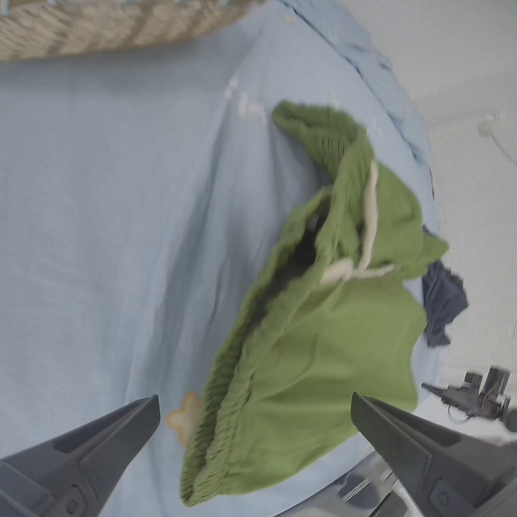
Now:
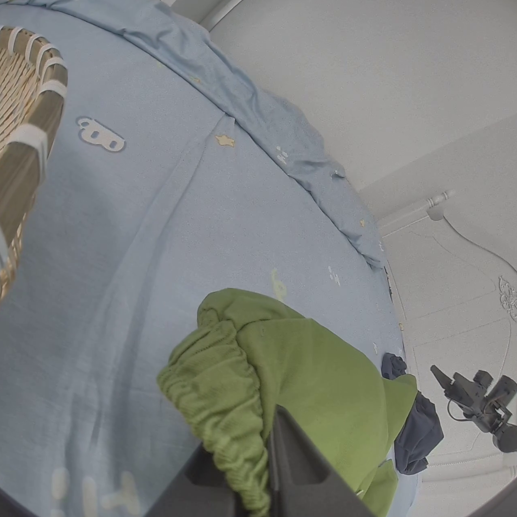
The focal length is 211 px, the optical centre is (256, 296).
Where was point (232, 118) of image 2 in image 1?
[290, 7]
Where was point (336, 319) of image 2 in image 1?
[377, 151]
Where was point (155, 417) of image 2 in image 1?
[274, 100]
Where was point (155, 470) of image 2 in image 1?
[273, 119]
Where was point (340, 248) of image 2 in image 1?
[384, 120]
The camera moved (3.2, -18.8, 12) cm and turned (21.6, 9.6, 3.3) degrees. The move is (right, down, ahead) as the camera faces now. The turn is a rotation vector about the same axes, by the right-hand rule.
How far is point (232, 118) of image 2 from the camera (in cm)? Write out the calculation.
In image 1: (290, 7)
Lens distortion: too large to triangulate
Depth: about 32.1 cm
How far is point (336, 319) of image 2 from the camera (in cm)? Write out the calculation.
In image 1: (377, 151)
Lens distortion: too large to triangulate
Depth: about 33.0 cm
